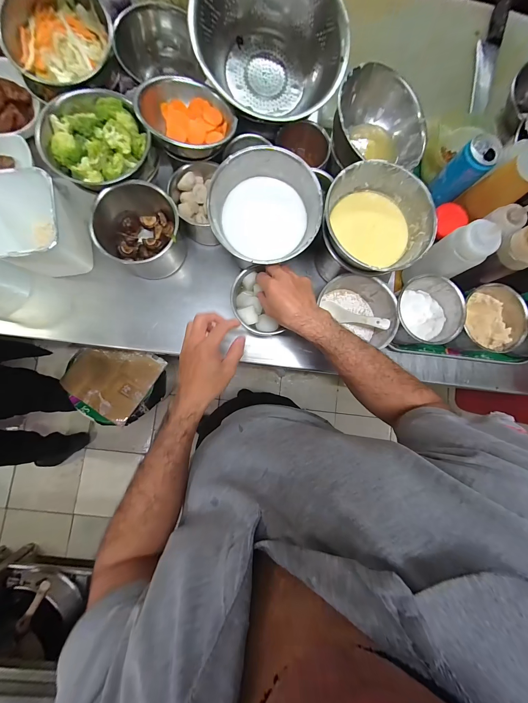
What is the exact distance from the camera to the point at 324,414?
4.665 ft

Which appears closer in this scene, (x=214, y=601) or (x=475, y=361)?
(x=214, y=601)

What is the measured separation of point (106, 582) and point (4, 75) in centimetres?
87.4

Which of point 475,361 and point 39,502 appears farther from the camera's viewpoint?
point 39,502

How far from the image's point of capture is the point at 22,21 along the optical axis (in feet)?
1.422

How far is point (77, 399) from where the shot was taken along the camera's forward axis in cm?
94.1

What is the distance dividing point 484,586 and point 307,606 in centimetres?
9.3

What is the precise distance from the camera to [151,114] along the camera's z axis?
0.428 m

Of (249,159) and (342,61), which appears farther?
(342,61)

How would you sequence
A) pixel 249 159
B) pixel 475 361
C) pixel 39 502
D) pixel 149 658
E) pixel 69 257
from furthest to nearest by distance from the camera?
pixel 39 502 → pixel 475 361 → pixel 69 257 → pixel 249 159 → pixel 149 658

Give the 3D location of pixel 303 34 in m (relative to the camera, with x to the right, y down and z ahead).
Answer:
(0.073, -0.584, 0.483)

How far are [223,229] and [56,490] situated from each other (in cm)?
157.3

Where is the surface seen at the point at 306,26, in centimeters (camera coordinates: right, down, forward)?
(7.7, -58.6, 47.2)

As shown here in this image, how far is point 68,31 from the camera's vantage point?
42.5cm

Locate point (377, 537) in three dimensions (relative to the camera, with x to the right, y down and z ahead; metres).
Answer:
(0.070, 0.115, 0.162)

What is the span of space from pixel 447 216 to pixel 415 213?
0.076 meters

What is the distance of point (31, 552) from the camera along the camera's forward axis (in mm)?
1219

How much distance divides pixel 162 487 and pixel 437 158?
29.00 inches

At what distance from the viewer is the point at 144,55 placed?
491 mm

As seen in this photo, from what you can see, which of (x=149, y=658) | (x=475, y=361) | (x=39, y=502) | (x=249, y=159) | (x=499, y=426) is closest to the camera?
(x=149, y=658)

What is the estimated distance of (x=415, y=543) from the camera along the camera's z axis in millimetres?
159

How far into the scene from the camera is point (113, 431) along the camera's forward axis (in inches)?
53.60

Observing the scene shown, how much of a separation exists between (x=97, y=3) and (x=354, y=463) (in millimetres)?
785
